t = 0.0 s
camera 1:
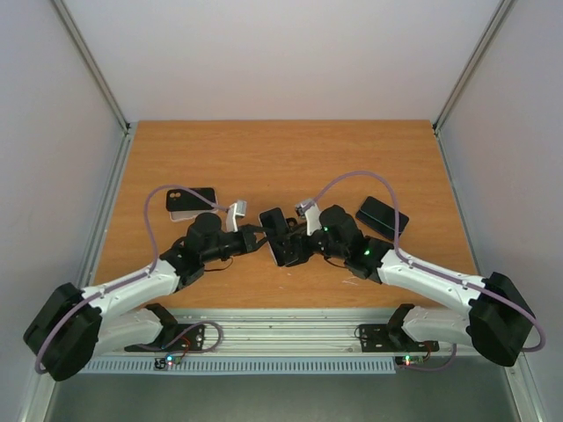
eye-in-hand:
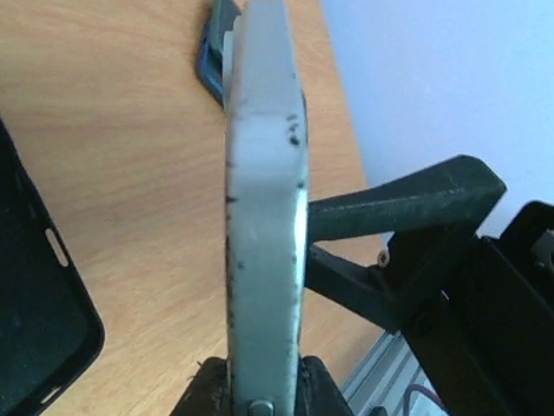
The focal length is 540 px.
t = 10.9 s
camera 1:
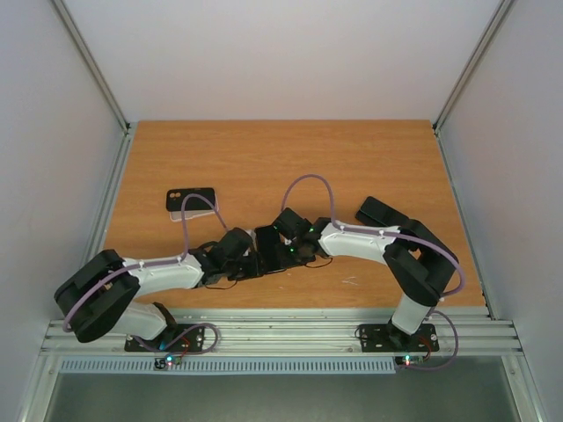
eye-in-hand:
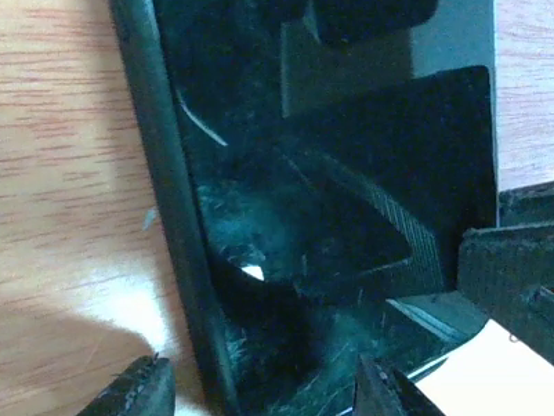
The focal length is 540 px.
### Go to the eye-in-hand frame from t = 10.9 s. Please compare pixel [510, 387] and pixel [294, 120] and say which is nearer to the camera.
Going with pixel [294, 120].

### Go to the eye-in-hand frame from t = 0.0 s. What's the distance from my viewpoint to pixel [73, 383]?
It's 24.7 centimetres away.

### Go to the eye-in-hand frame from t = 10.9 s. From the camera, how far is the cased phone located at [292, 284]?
The camera is 10.2 centimetres from the cased phone located at [292, 284].

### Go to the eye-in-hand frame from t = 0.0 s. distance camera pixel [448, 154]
Roughly 68.2 centimetres.

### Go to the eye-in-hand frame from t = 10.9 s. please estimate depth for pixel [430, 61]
About 11.2 centimetres from the camera.

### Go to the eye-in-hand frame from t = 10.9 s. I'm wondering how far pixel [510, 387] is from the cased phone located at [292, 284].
The distance is about 10.3 centimetres.

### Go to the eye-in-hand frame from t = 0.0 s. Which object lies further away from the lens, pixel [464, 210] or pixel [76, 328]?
pixel [76, 328]

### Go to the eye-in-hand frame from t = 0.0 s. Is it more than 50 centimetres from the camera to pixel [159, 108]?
no

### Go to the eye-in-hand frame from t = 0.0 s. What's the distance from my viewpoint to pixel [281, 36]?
Around 8.2 centimetres.

